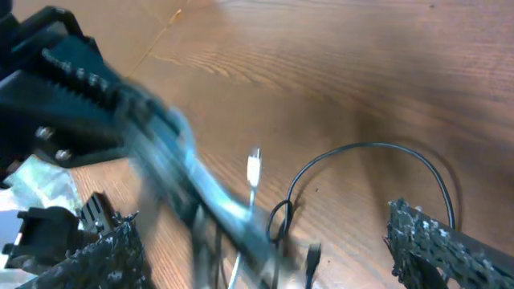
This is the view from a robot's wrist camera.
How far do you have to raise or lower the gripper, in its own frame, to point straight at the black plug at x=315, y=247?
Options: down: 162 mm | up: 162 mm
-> down: 162 mm
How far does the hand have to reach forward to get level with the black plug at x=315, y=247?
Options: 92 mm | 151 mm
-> 151 mm
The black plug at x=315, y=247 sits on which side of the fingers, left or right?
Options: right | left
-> right
